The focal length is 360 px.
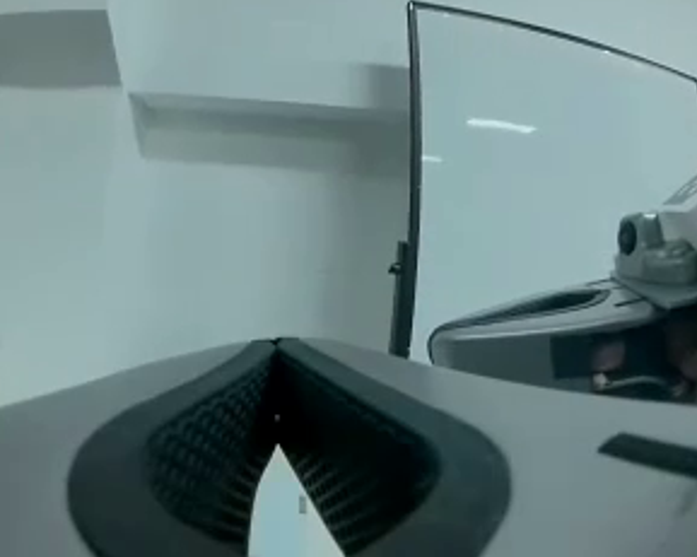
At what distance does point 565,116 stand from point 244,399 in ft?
3.40

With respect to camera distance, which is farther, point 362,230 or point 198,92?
point 362,230

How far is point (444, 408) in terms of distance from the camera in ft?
0.26

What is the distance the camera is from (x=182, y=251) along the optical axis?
958mm

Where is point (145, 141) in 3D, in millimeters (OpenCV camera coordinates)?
(-579, -375, 880)

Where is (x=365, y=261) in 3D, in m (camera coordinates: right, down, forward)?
(0.049, -0.048, 1.082)

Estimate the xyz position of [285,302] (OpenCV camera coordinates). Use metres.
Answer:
(-0.175, 0.072, 1.049)

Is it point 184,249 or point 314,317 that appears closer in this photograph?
point 184,249

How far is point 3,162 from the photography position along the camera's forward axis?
2.099 feet

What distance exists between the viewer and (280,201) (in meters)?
1.00

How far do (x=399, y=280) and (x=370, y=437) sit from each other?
714mm

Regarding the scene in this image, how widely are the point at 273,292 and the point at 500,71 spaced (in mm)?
832

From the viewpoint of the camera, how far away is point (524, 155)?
818mm

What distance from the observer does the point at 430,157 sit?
30.05 inches

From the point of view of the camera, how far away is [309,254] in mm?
1044

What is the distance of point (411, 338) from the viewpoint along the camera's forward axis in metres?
0.81

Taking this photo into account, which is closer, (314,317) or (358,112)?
(358,112)

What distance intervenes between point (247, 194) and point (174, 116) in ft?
1.05

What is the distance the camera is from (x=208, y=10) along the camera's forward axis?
720mm

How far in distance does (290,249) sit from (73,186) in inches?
23.87

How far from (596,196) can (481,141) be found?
37.5cm
